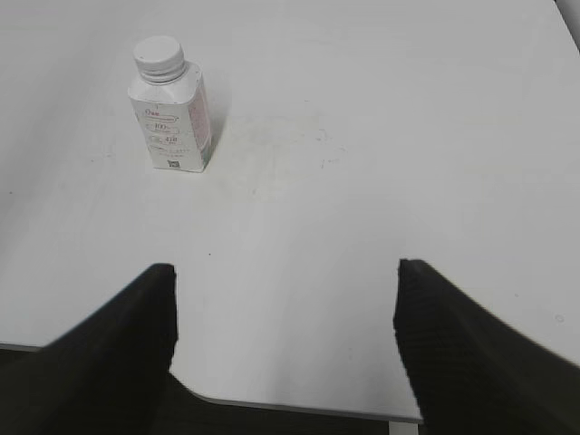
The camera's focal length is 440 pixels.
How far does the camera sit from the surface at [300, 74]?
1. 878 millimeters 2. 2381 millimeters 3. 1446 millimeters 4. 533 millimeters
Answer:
4.
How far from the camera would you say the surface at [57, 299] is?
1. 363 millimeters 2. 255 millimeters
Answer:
1.
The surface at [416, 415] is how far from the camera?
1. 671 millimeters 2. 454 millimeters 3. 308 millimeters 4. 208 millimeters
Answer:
3.
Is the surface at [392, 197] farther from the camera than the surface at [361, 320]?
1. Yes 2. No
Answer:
1.
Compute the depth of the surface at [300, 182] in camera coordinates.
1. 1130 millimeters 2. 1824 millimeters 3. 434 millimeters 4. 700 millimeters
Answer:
3.
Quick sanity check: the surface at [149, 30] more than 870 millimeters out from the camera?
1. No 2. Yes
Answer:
1.
